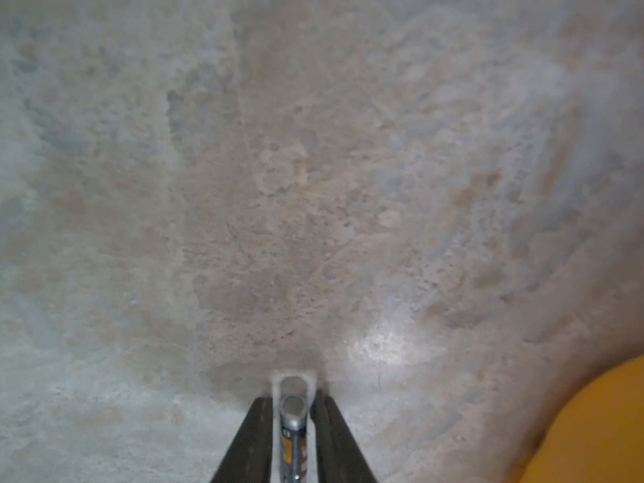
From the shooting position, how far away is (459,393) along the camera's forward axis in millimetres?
93

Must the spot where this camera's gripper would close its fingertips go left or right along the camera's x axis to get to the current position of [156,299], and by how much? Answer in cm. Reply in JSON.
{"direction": "left", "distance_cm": 4.0}

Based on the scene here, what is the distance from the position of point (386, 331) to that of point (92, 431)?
4.33 inches

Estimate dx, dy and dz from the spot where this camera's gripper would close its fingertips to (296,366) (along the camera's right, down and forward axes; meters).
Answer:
(0.000, -0.016, -0.008)

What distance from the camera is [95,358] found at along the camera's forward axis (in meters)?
0.08

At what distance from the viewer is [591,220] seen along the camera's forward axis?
0.08 meters

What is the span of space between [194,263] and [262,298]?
21mm

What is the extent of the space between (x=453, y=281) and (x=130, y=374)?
104 millimetres

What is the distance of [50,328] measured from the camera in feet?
0.25

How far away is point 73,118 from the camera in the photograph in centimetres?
5.9

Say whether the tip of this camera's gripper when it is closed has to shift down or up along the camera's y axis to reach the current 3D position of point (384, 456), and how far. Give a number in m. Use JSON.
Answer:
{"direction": "down", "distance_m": 0.021}

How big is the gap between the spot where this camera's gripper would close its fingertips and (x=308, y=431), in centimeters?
1.0

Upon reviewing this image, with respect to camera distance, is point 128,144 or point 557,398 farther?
point 557,398

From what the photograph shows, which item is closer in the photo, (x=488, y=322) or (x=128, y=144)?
(x=128, y=144)

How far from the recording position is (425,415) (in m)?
0.10

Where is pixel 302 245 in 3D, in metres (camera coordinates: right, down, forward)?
(-0.005, 0.001, 0.073)

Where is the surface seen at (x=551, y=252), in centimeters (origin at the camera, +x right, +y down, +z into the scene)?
(6.1, 0.3, 7.9)

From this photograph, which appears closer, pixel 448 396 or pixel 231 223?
pixel 231 223

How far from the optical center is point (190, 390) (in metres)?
0.09

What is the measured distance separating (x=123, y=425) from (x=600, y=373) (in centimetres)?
16.1

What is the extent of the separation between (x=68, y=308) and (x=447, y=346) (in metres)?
0.12

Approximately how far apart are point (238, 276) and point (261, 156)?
0.102 feet

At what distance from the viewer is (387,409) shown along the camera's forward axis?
93mm

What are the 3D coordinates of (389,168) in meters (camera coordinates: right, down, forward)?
(0.016, -0.016, 0.068)

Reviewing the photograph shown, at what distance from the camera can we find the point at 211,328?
0.08m
